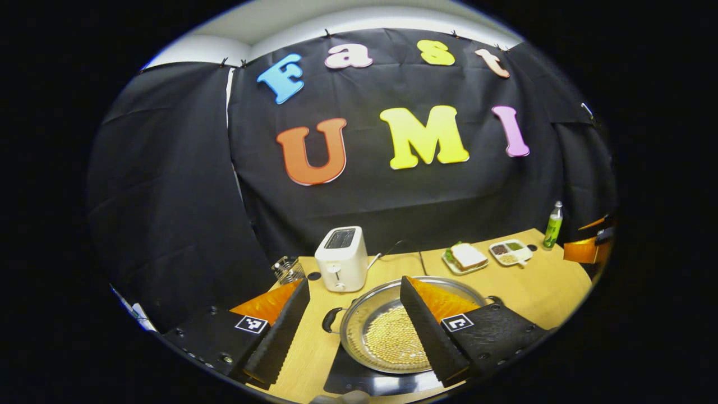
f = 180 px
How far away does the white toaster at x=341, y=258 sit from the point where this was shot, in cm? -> About 44 cm.
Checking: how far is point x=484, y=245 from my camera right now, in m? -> About 0.57 m.
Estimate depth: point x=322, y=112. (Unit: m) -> About 0.64 m.
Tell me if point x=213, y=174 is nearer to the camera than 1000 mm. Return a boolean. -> True
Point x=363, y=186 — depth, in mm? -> About 692 mm.
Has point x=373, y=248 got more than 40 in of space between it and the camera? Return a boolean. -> False
